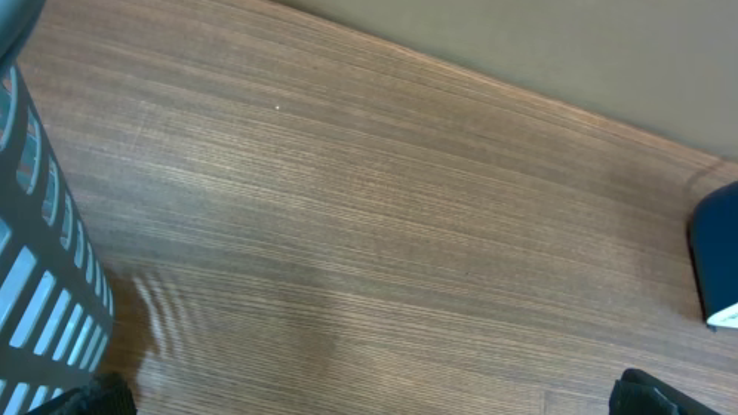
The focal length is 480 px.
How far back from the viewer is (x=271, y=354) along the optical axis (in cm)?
32.3

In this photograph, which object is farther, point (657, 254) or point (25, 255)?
point (657, 254)

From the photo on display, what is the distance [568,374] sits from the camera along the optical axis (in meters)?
0.363

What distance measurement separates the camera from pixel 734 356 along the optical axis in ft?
1.322

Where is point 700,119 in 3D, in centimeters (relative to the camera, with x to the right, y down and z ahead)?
(32.5, -8.7, 46.7)

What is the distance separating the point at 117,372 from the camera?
0.298m

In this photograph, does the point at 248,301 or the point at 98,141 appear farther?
the point at 98,141

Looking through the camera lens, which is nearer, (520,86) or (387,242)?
(387,242)

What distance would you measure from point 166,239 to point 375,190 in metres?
0.161

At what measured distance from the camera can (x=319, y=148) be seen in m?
0.397

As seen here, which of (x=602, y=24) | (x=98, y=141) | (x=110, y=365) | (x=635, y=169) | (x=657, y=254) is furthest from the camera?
(x=635, y=169)

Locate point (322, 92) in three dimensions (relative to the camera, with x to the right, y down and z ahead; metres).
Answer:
(-0.040, -0.099, 0.420)

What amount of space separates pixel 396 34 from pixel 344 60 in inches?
2.27

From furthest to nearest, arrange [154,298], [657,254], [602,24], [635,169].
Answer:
[635,169] > [657,254] > [602,24] > [154,298]

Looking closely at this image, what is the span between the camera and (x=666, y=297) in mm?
412

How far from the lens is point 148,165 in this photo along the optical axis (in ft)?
1.179

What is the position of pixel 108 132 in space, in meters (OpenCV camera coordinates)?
(-0.194, -0.056, 0.363)

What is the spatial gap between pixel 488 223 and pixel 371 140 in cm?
12.1

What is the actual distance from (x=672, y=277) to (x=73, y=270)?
0.455 metres

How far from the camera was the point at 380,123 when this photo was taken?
0.421 m

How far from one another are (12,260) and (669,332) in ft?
1.481

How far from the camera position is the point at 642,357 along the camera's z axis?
0.383 metres

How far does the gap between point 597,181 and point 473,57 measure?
0.166 meters
